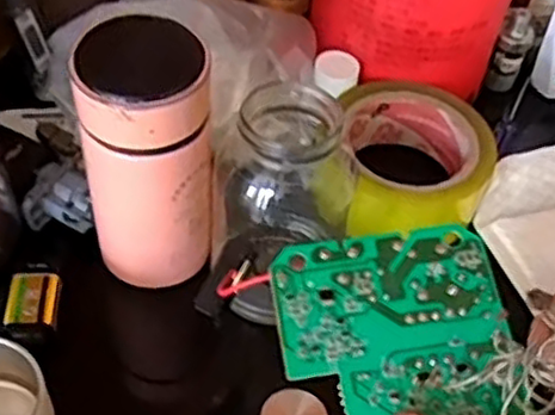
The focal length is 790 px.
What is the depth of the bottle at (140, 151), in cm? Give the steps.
Edge pixels: (137, 12), (147, 288)
Physical size: about 14.1 cm
Size in pixels = sqrt((147 - 137)^2 + (288 - 12)^2) = 276 px
Distance = focal length * physical size / size in pixels = 790 * 14.1 / 276 = 40.4 cm
